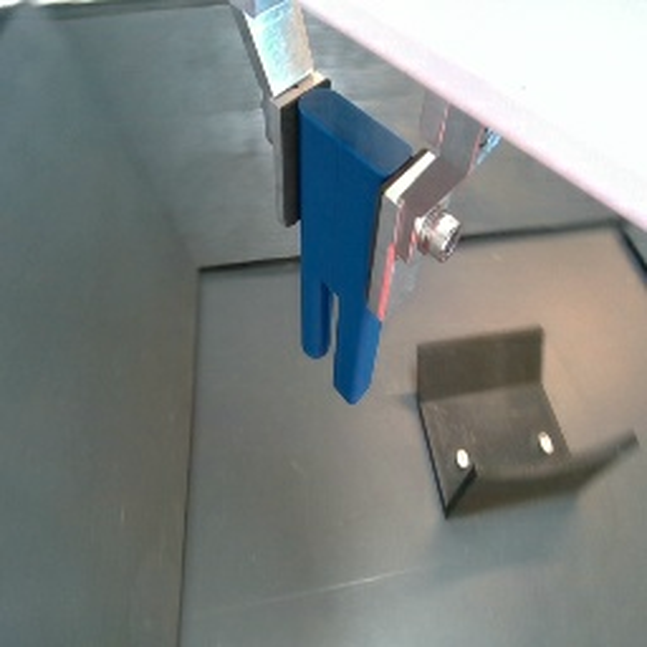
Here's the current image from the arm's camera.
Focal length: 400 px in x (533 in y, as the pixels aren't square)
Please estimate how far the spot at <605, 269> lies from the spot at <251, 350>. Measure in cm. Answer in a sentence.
distance from the spot at <605, 269> to the spot at <251, 350> is roughly 40.1 centimetres

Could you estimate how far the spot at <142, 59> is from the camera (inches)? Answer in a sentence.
Measured from the camera, the spot at <142, 59> is 15.8 inches away.

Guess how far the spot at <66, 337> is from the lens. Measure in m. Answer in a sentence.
Relative to the camera, the spot at <66, 337> sits at a depth of 0.285 metres.

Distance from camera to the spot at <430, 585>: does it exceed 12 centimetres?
yes

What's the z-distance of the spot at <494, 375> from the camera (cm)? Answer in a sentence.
Measured from the camera, the spot at <494, 375> is 36.2 centimetres away.

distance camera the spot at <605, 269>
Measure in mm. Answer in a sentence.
The depth of the spot at <605, 269> is 445 millimetres.

